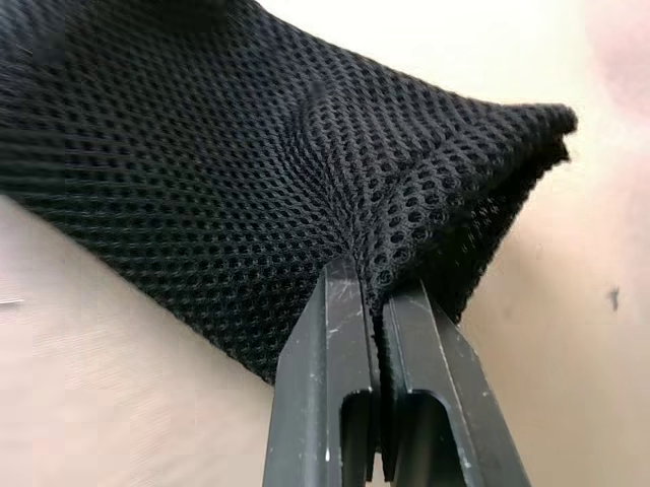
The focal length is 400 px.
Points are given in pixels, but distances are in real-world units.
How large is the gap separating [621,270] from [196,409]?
0.512ft

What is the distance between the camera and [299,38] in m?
0.119

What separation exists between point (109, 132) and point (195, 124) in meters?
0.021

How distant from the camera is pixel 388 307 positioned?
2.67 inches

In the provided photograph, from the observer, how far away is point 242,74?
0.380 feet

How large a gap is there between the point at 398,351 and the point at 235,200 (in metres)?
0.059

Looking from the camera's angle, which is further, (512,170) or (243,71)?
(243,71)

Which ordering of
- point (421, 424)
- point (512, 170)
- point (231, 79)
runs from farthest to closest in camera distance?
point (231, 79) > point (512, 170) > point (421, 424)

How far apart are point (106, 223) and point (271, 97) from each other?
57 millimetres

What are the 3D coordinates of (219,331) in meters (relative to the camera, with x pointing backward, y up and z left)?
(-0.088, -0.020, 0.024)

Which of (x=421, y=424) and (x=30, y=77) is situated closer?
(x=421, y=424)

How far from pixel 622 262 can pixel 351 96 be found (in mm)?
124

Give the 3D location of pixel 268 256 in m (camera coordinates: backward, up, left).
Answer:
(-0.095, -0.003, 0.014)

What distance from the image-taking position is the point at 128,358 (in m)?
0.096

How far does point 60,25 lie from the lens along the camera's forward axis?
9.6cm

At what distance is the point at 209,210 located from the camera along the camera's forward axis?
0.096 metres

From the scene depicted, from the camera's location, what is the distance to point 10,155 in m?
0.087

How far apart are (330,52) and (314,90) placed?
14 millimetres

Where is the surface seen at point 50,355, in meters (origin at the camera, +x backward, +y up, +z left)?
(-0.092, -0.027, 0.065)

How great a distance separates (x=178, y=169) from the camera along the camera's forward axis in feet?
0.316

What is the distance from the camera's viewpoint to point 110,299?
100mm

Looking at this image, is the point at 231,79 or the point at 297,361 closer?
the point at 297,361

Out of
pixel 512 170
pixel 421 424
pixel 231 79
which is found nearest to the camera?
pixel 421 424
